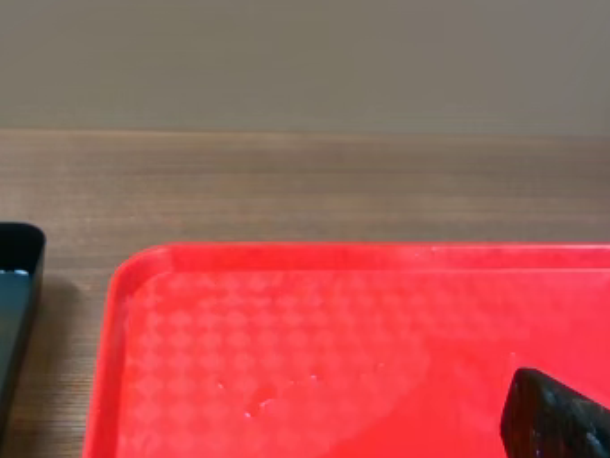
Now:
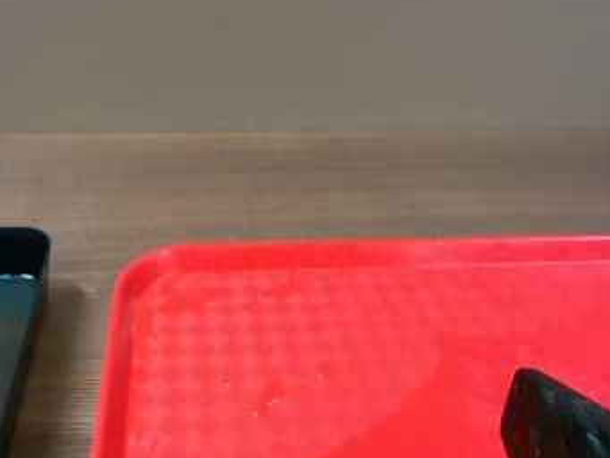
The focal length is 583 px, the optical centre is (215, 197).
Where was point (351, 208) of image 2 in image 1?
[346, 211]
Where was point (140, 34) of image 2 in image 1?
[139, 32]
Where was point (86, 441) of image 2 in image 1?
[77, 438]
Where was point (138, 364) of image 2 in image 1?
[131, 362]
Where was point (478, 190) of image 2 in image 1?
[473, 196]
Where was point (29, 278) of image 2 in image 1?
[23, 274]
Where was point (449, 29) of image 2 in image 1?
[448, 35]
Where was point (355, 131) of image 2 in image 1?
[351, 134]
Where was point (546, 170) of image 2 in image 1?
[540, 178]
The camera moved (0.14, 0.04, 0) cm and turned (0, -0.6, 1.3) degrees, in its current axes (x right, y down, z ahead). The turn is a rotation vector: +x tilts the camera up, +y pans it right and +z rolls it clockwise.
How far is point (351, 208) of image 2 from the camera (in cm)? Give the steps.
Match in image 1: (346, 211)
Lens distortion: small
With the camera's turn undone = (346, 211) rotated by (0, 0.6, -1.3) degrees = (353, 208)
Disparity in x = 353 - 351 = 2 px, too small to triangulate
Estimated depth ~ 48.3 cm
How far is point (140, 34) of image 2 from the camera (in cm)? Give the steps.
Match in image 1: (139, 32)
Lens distortion: small
With the camera's turn undone = (139, 32) rotated by (0, 0.6, -1.3) degrees = (141, 34)
Disparity in x = 141 - 140 = 1 px, too small to triangulate
Estimated depth ~ 55.9 cm
